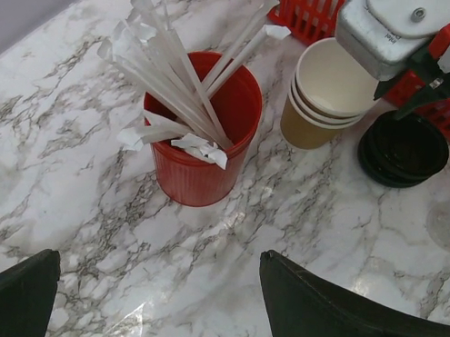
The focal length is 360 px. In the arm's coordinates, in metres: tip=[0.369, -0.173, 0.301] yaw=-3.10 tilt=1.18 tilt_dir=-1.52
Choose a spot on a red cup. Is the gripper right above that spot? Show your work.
Red cup: pixel (192, 182)
Spot straight below the gripper: (176, 301)
Gap right in the image: about 0.019 m
Gap up in the image: about 0.111 m
Image right, in the arm's axes = (cos(yaw), sin(yaw)) = (cos(-3.10), sin(-3.10)) = (-0.999, -0.042)
Image up, in the arm's axes = (-sin(yaw), cos(yaw)) = (0.042, -0.999)
Move = gap right * image right + gap up * image up = 0.019 * (-0.999, -0.042) + 0.111 * (0.042, -0.999) = (-0.014, -0.112) m
Goal = tip + move = (0.369, -0.173) + (-0.014, -0.112) = (0.355, -0.285) m
Length of the move = sqrt((-0.014)^2 + (-0.112)^2) = 0.113 m
Lined up (within 0.02 m)? 0.113 >= 0.02, so no
